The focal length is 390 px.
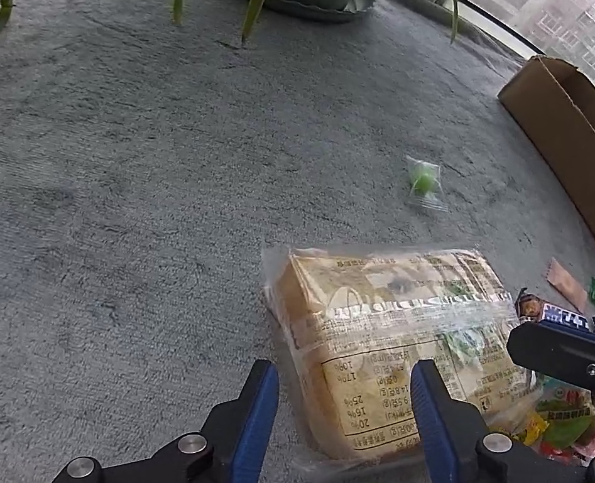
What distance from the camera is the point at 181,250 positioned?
16.0cm

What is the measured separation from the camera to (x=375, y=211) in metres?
0.204

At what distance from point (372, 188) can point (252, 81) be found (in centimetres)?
9.9

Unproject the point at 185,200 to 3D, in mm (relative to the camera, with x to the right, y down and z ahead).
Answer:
(-51, -19, 171)

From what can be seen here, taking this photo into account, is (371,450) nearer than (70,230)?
Yes

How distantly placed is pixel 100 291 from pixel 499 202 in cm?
25.5

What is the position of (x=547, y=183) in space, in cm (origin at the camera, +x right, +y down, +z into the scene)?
(22.3, -5.7, 29.4)

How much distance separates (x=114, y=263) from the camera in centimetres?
14.7

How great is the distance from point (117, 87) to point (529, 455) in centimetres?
23.7

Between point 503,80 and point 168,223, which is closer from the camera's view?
point 168,223

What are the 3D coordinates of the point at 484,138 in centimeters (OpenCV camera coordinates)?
(15.2, -8.8, 28.5)

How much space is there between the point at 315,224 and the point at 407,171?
80mm

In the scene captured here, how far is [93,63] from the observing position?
19.2 centimetres

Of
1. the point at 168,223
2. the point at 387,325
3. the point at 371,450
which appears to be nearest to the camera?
the point at 371,450

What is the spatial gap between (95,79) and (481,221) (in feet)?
0.836

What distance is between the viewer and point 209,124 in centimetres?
19.6

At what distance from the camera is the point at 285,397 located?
14.4cm

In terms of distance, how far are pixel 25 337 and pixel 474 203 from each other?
0.261 m

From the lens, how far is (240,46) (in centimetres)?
23.7

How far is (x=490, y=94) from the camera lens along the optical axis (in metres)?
0.333

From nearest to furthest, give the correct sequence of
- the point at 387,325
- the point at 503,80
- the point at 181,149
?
1. the point at 387,325
2. the point at 181,149
3. the point at 503,80

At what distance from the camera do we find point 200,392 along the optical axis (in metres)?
0.135

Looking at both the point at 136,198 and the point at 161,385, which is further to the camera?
the point at 136,198
